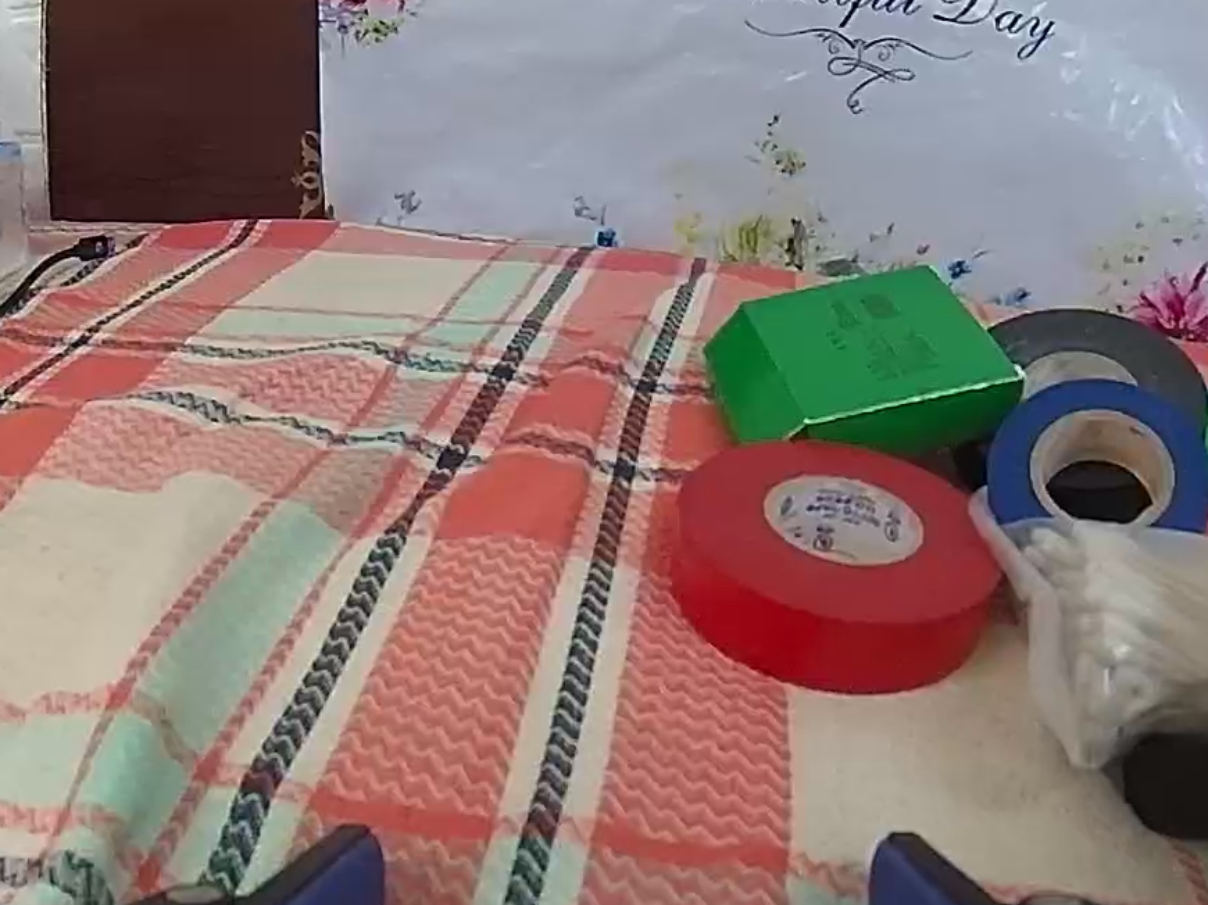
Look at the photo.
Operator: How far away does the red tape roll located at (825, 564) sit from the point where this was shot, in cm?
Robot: About 20.1 centimetres.
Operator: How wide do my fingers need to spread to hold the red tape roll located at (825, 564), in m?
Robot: 0.067 metres
